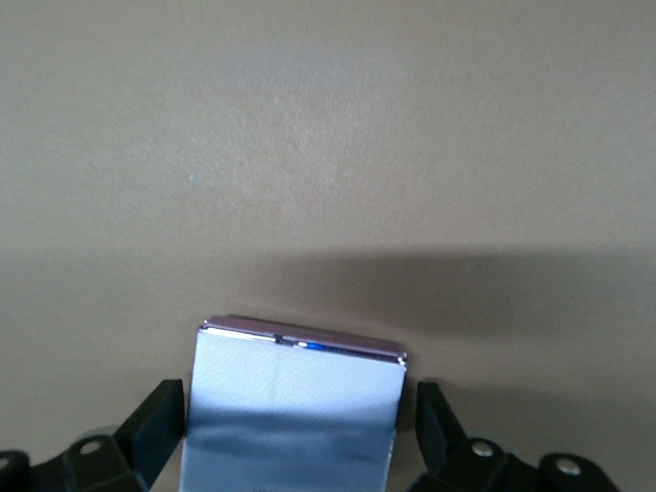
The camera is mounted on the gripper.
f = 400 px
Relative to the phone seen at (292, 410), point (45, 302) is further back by 2.5 cm.
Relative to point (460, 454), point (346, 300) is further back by 4.8 cm.
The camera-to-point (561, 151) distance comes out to 14.1 cm.
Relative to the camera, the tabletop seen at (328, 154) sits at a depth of 14.8 cm.
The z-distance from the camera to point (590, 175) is 14.0 cm.
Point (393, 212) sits 14.7 cm from the camera.
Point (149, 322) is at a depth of 15.8 cm.
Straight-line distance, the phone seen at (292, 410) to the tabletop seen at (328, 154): 9.2 cm.
